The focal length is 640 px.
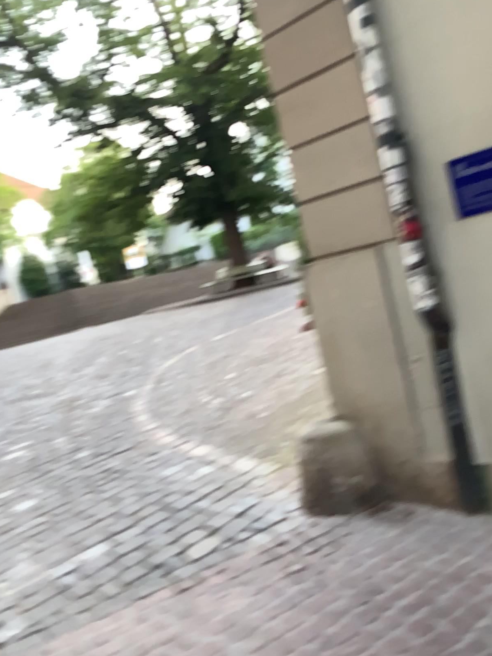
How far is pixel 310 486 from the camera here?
141 inches

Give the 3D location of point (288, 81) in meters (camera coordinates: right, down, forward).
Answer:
(0.24, -1.37, 3.53)

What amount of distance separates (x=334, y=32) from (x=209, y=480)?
113 inches

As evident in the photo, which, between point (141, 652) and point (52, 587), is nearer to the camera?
point (141, 652)

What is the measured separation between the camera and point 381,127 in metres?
3.16

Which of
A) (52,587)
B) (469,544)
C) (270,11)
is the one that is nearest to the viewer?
(469,544)

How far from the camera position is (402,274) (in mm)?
3309

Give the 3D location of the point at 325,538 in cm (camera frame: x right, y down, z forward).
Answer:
(40, 105, 327)

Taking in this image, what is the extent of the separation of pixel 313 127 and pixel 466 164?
90 cm

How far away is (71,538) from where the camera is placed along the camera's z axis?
12.6 feet

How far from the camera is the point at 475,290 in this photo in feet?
10.1

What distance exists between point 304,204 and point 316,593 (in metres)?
2.03

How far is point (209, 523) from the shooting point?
372 cm

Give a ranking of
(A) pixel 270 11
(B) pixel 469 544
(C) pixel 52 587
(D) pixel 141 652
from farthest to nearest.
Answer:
(A) pixel 270 11
(C) pixel 52 587
(B) pixel 469 544
(D) pixel 141 652

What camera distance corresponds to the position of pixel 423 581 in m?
2.73

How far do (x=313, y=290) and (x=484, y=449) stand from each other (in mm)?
1236

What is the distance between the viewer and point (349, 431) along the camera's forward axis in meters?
3.69

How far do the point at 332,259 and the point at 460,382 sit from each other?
954 millimetres

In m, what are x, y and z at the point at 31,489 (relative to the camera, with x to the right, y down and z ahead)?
(-1.62, 1.22, 4.88)

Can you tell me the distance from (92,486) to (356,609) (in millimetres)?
2584

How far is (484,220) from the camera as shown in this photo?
299 centimetres

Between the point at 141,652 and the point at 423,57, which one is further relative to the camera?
the point at 423,57

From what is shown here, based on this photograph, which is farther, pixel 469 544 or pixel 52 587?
pixel 52 587
